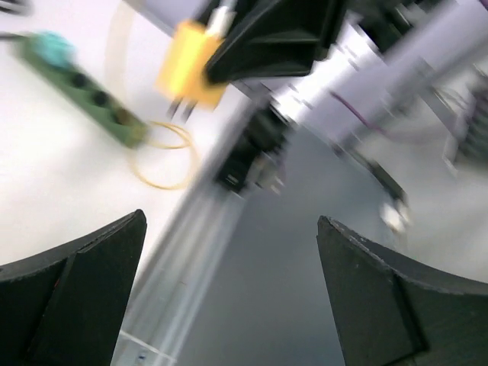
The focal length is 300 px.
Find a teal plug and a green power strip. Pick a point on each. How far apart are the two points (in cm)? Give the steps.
Teal plug: pixel (53, 49), depth ≈ 45.5 cm
Green power strip: pixel (72, 80), depth ≈ 49.3 cm
Offset in the image plane ≈ 3.6 cm
Depth offset = 49.3 − 45.5 = 3.8 cm
Distance = √(offset in the image plane² + depth offset²) = √(3.6² + 3.8²) = 5.2 cm
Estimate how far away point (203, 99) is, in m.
0.197
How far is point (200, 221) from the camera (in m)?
0.529
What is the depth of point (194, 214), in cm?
53.0
